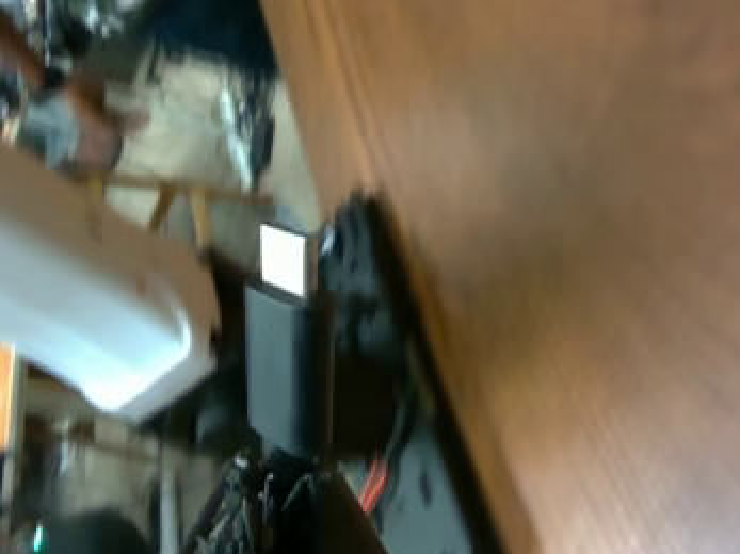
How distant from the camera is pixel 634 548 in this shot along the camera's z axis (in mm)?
293

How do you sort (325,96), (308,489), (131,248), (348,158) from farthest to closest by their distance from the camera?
(325,96) > (348,158) > (131,248) > (308,489)

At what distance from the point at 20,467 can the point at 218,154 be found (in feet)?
7.295

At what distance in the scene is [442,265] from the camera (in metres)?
0.417

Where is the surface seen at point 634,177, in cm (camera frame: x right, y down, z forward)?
(11.9, -4.6, 32.6)

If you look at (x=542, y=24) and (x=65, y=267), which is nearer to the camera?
(x=65, y=267)

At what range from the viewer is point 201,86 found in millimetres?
3451

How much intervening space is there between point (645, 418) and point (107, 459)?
2.841 m

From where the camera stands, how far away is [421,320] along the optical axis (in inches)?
16.55

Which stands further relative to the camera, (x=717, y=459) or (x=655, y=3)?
(x=655, y=3)

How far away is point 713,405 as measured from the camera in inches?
11.02

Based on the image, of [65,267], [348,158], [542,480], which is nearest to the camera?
[65,267]

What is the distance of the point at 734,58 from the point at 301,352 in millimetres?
284

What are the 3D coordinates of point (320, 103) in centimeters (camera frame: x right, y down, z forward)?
(-4.2, -14.7, 57.7)

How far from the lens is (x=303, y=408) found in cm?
8.8

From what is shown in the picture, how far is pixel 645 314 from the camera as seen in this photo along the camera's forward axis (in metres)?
0.309

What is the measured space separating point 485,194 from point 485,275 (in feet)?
0.157

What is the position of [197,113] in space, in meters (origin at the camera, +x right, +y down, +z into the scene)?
(-0.868, -0.817, 3.365)

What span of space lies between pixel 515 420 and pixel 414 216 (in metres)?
0.151

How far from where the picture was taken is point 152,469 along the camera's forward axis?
2570 millimetres

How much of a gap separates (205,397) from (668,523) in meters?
0.189

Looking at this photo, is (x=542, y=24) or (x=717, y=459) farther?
(x=542, y=24)

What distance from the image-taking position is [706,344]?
28.6 centimetres
